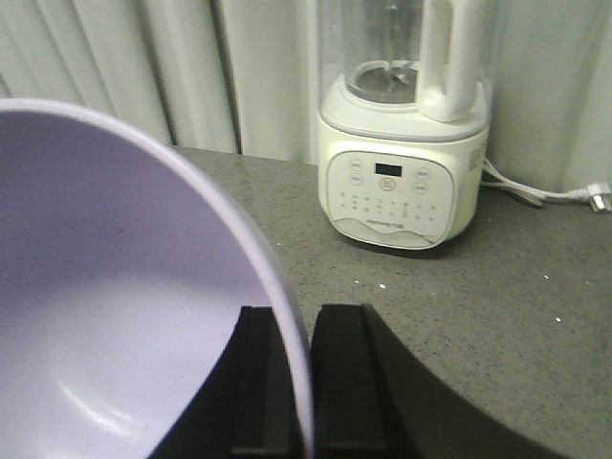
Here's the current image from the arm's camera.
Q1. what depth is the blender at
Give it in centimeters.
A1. Approximately 52.1 cm

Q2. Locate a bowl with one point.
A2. (x=115, y=288)

